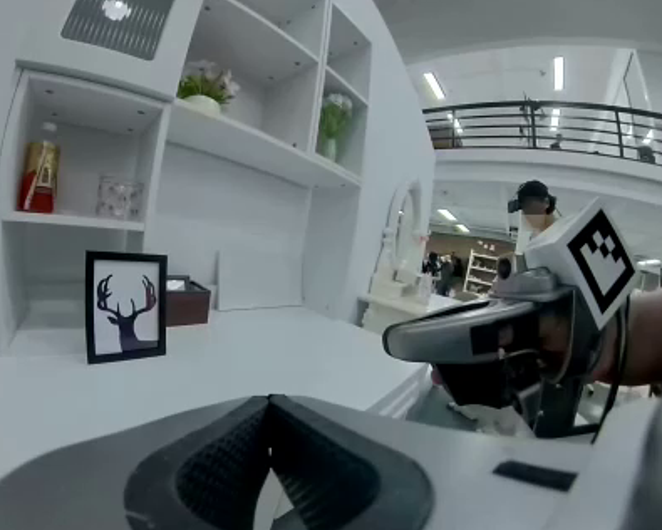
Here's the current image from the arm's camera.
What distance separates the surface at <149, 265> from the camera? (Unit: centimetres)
~39.0 centimetres.
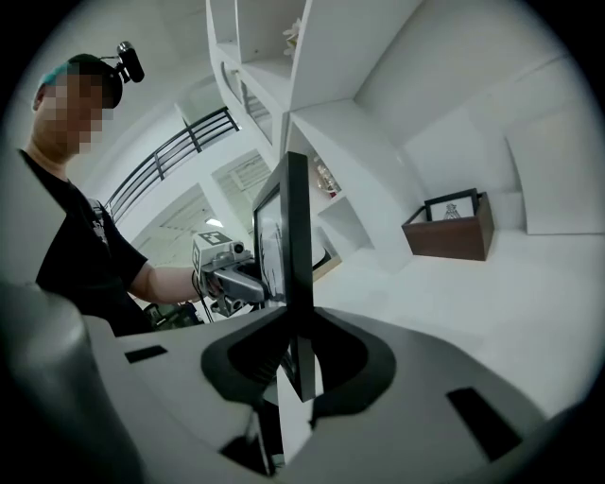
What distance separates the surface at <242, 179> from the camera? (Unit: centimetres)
~273.2 centimetres.
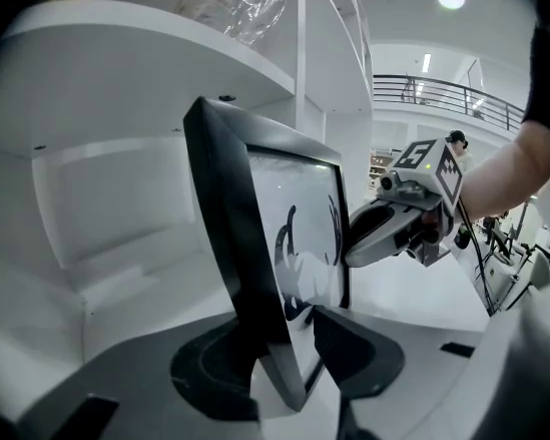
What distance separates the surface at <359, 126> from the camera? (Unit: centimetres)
~62.1 centimetres.
